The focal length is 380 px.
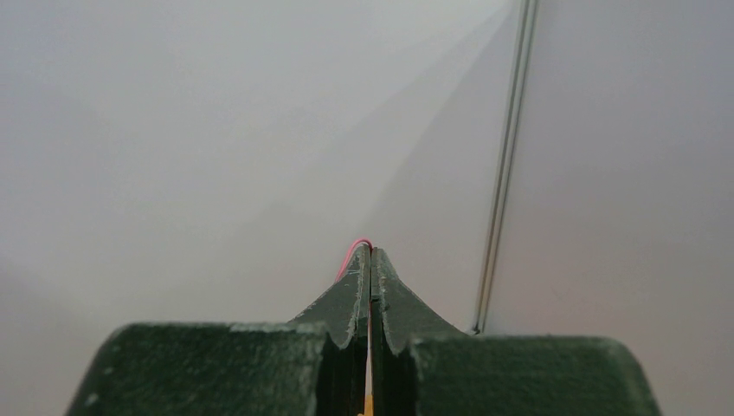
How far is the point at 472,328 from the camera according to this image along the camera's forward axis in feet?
3.85

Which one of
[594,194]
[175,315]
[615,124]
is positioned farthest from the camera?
[594,194]

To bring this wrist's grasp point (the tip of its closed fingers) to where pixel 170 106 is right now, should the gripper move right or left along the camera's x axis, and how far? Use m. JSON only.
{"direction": "left", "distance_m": 0.248}

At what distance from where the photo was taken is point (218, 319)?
1.894 feet

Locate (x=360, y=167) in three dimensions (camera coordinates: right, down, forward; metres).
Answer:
(-0.024, -0.079, 0.683)

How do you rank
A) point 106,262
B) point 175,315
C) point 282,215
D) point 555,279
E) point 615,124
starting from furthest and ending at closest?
1. point 555,279
2. point 615,124
3. point 282,215
4. point 175,315
5. point 106,262

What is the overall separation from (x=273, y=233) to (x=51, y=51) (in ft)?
1.12

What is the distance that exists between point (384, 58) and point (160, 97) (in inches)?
14.35

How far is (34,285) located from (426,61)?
675mm

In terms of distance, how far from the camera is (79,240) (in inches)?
16.95

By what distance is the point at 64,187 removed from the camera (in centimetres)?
40.9

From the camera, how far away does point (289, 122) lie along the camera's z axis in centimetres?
56.5

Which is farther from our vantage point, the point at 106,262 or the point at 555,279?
the point at 555,279

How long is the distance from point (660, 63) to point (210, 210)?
2.784ft

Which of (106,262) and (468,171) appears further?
(468,171)

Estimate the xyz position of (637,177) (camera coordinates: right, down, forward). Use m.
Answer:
(0.553, -0.072, 0.777)

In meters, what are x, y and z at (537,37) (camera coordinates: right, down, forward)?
(0.380, -0.404, 0.865)

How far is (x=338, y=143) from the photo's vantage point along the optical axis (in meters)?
0.64

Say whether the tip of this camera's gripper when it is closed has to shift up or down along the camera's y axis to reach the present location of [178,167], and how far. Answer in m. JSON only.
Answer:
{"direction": "up", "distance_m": 0.074}

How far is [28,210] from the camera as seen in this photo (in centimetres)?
39.4

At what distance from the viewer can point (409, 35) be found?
0.67 m

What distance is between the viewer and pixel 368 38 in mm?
612

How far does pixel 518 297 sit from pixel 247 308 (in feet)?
2.52

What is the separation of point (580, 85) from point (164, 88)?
811 millimetres

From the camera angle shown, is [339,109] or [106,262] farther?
[339,109]

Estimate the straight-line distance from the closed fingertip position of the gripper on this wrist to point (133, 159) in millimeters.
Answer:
420

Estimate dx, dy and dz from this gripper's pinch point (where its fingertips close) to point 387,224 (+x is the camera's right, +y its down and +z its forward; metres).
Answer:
(0.029, 0.009, 0.622)
